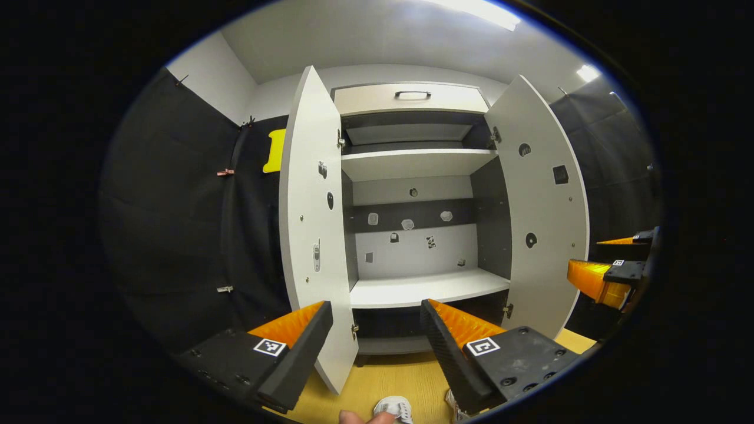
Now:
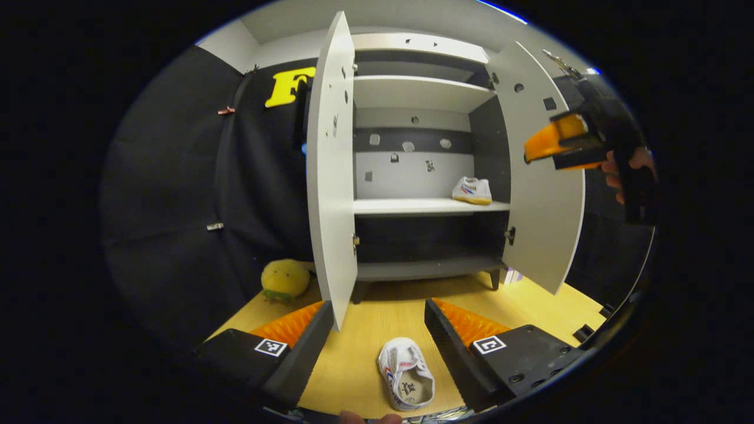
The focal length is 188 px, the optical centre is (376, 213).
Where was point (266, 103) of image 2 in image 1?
[263, 168]
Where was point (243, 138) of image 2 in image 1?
[245, 205]
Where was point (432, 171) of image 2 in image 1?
[433, 247]
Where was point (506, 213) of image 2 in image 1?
[506, 291]
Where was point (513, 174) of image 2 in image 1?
[515, 251]
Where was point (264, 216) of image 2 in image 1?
[271, 284]
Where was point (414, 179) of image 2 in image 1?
[416, 257]
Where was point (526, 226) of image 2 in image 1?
[523, 307]
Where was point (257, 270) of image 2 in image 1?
hidden
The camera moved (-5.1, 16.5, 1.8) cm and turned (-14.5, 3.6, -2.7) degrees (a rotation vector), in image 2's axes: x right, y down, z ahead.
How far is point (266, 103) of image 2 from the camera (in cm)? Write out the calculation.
In image 1: (263, 168)
Lens distortion: too large to triangulate
Estimated depth ≈ 75.6 cm
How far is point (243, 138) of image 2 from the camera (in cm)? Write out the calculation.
In image 1: (245, 205)
Lens distortion: too large to triangulate
Estimated depth ≈ 75.0 cm
